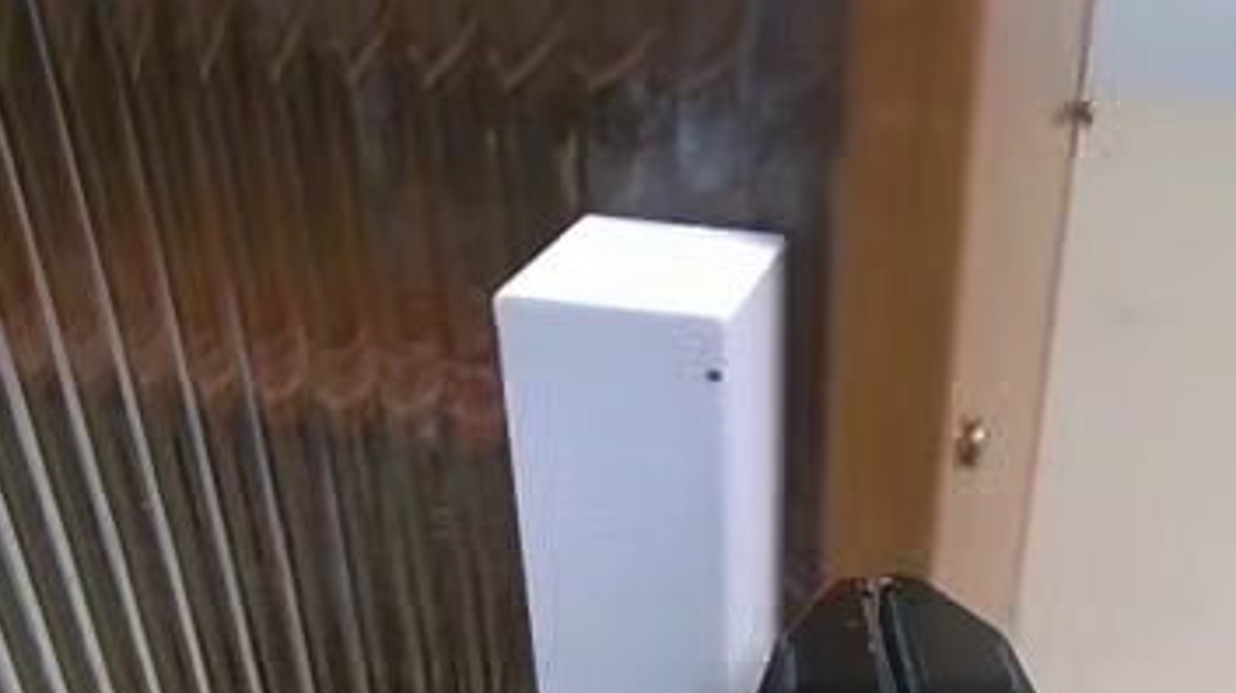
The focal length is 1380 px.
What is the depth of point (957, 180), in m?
0.094
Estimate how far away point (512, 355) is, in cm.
9.5
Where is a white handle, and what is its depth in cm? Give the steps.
Pixel: (646, 533)
Edge pixels: (519, 533), (778, 537)
Span in the image = sqrt((778 - 519)^2 + (537 - 533)^2) = 259 px
True span: about 1.9 cm
Distance from the camera = focal length * true span / span in the image = 1380 * 1.9 / 259 = 10.1 cm
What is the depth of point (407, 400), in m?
0.116
